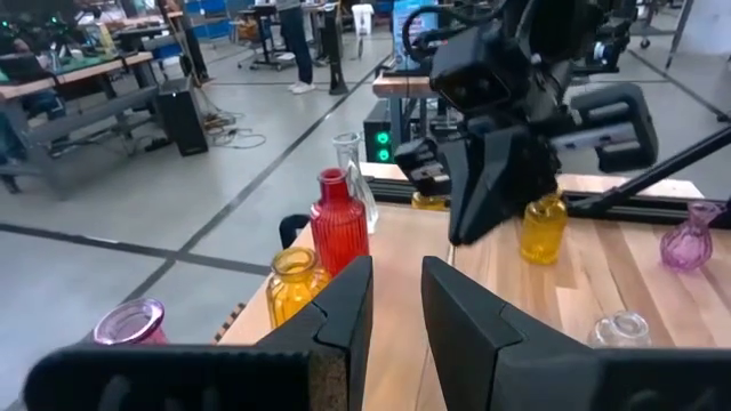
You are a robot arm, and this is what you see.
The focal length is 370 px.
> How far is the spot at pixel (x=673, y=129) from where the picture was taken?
3.2 m
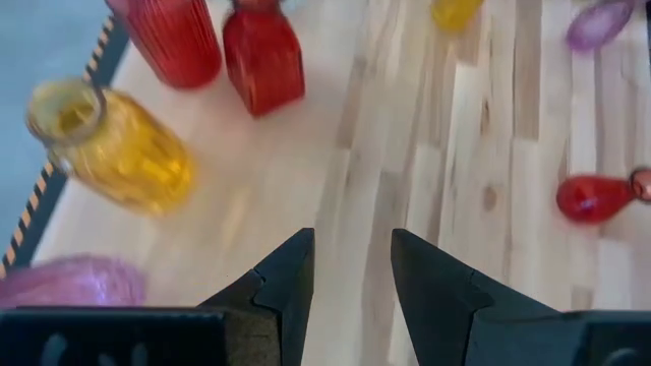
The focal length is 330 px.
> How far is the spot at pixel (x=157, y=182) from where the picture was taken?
0.2 m
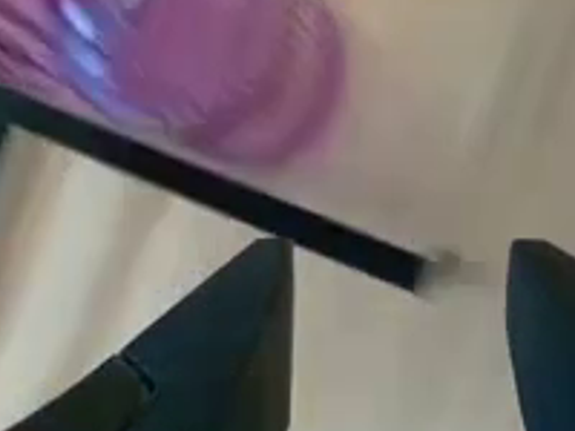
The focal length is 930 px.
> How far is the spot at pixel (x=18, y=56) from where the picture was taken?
0.3 m
